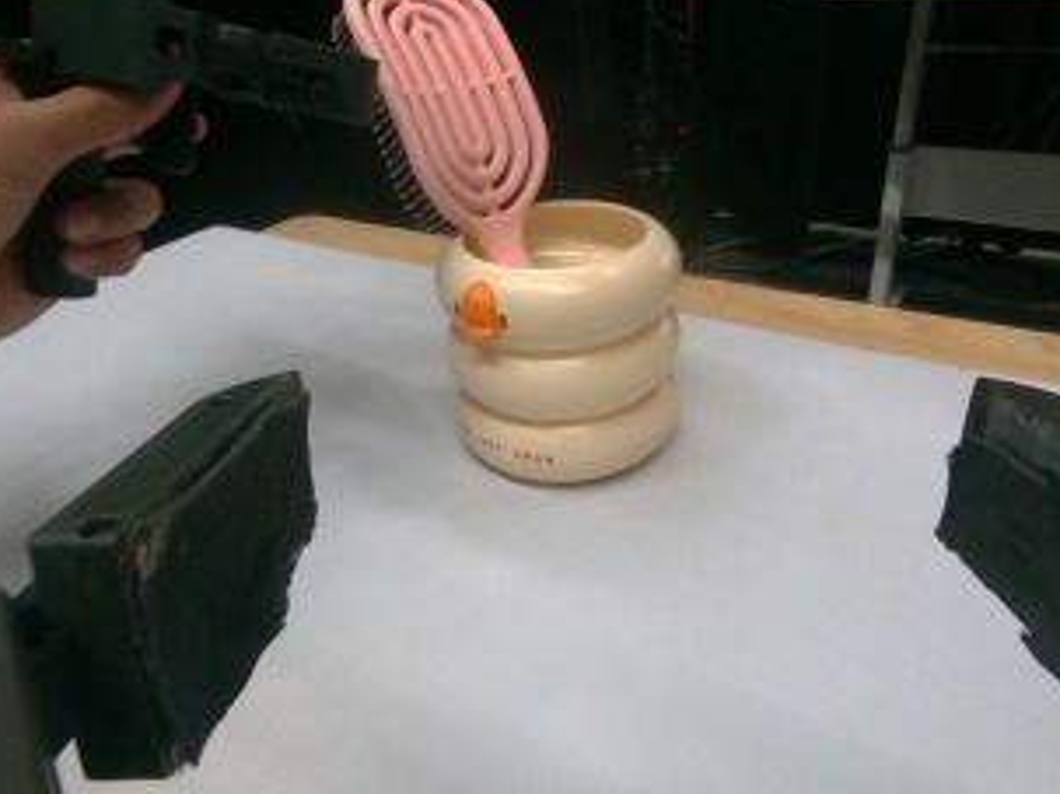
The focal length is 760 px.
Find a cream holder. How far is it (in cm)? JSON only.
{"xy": [564, 330], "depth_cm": 28.6}
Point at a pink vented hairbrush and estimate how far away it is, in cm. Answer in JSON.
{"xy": [414, 19], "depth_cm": 30.3}
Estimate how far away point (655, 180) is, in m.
2.00
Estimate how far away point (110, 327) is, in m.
0.51
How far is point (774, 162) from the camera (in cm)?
172.3
